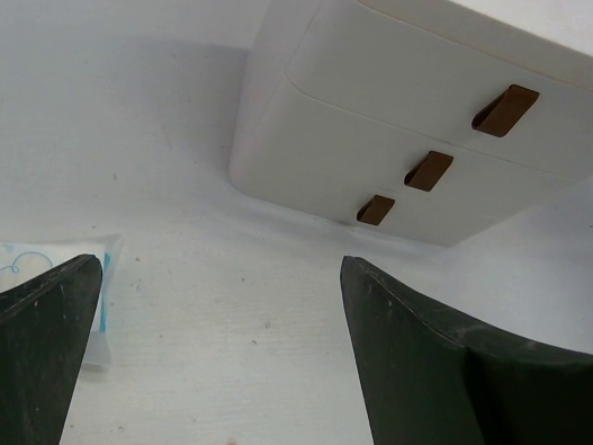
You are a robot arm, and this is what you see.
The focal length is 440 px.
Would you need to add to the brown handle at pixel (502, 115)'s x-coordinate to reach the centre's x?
no
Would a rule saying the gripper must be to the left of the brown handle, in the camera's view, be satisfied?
yes
